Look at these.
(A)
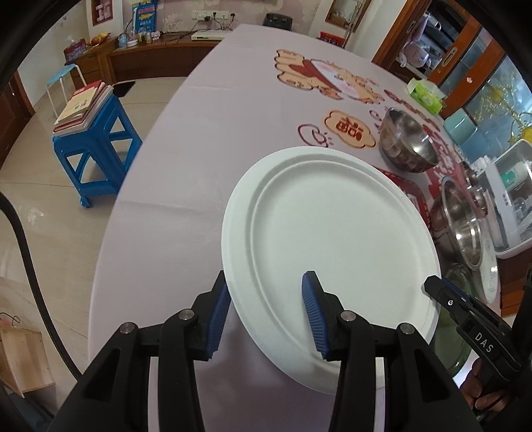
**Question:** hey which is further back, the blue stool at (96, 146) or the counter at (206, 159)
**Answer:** The blue stool

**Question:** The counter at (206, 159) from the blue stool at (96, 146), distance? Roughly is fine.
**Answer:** 734 millimetres

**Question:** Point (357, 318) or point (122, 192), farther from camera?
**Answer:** Point (122, 192)

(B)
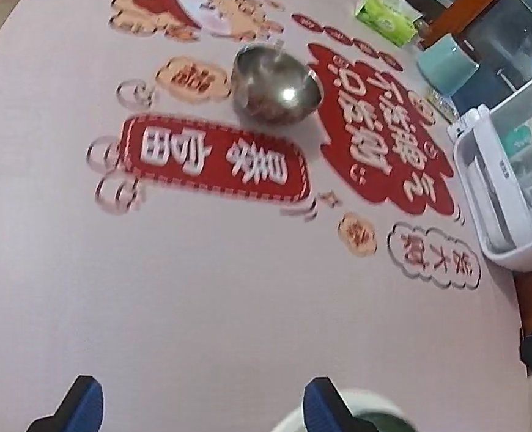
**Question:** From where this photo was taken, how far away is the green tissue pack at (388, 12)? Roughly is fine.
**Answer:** 744 millimetres

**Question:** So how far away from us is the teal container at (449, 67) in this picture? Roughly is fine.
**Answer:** 718 millimetres

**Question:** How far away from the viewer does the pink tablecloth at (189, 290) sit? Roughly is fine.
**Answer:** 310 millimetres

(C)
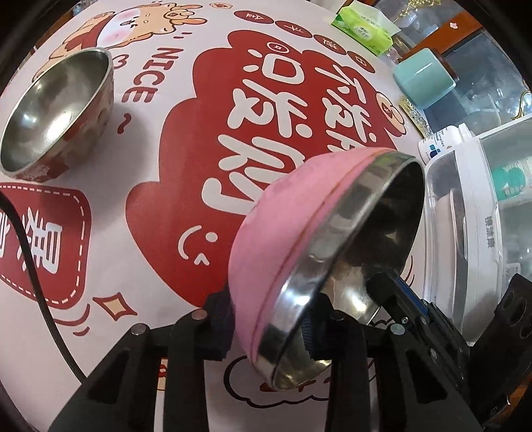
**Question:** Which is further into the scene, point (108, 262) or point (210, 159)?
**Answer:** Point (210, 159)

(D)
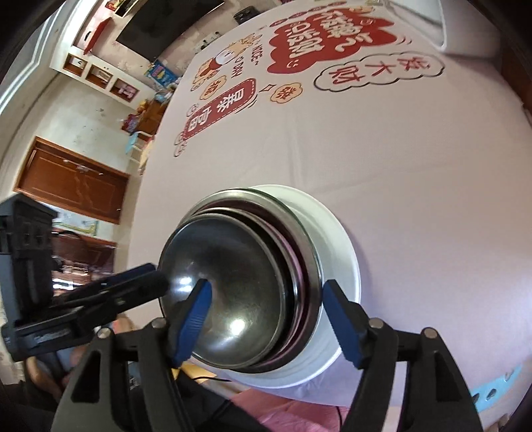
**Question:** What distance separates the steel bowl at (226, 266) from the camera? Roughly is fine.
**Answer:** 126 millimetres

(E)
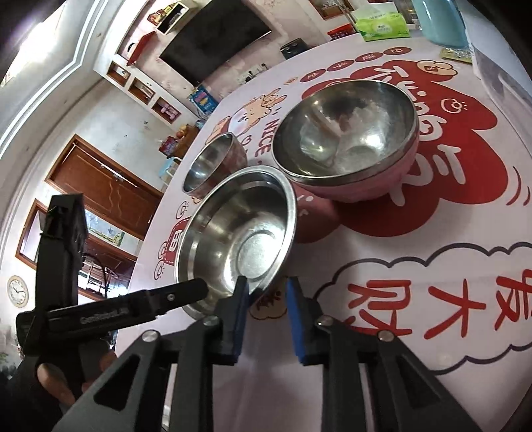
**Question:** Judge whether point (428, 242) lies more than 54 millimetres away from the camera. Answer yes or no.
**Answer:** Yes

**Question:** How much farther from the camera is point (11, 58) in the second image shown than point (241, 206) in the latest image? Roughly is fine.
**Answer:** 124 millimetres

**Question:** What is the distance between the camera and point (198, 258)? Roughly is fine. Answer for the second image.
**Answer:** 327 millimetres

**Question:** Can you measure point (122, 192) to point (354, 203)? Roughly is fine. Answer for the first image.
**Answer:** 221 millimetres

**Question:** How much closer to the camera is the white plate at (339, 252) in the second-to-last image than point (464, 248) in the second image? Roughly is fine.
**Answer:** 370 millimetres

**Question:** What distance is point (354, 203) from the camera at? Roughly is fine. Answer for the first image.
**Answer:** 175 millimetres

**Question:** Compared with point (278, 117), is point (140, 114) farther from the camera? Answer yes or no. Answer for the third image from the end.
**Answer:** No

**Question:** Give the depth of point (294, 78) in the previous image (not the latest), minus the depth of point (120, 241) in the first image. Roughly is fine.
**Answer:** 123 millimetres

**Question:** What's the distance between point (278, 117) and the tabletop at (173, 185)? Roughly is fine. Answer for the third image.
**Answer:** 107 millimetres

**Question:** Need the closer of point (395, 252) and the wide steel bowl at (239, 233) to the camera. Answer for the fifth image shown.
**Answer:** Point (395, 252)

